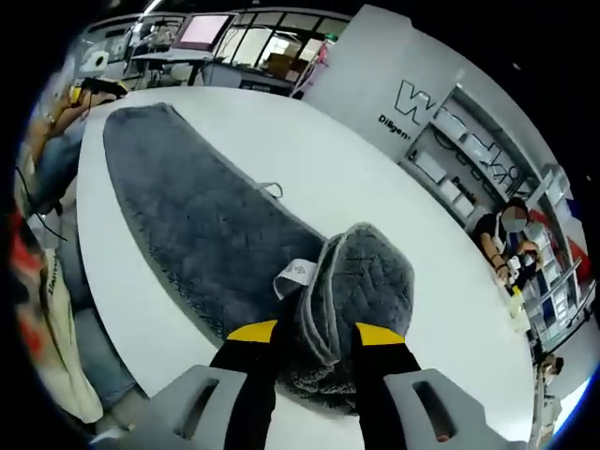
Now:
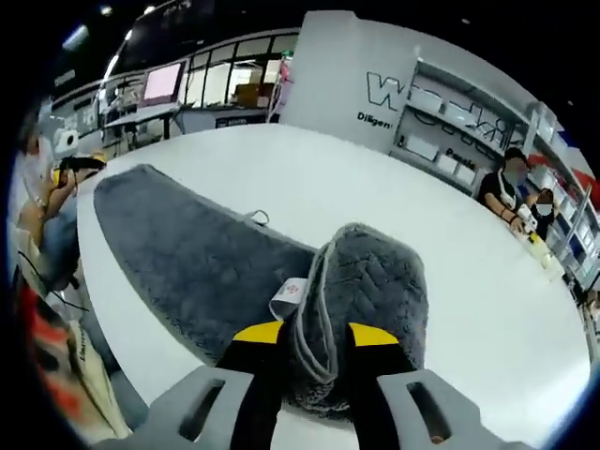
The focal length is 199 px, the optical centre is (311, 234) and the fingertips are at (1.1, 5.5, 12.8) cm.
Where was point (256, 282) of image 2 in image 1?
[263, 256]
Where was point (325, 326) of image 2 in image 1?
[329, 312]
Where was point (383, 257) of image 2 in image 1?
[385, 261]
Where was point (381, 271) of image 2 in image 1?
[380, 273]
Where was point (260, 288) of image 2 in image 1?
[266, 262]
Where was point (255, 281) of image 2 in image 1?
[262, 255]
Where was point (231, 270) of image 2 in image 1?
[241, 235]
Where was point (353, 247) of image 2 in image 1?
[362, 245]
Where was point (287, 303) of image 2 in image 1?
[293, 282]
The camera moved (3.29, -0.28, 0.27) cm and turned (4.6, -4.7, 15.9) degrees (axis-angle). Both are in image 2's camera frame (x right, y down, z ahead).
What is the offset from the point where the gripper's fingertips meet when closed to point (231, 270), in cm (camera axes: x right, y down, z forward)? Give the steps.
Same point in image 1: (241, 235)
Lens distortion: too large to triangulate
Estimated depth: about 18.3 cm
Right of the camera: about -8.0 cm
Down from the camera: about 3.6 cm
From the fingertips = (right, down, depth) - fingertips = (-8.0, 3.6, 18.3) - (1.1, 5.5, 12.8) = (-9.1, -1.9, 5.5) cm
Between the fingers? no
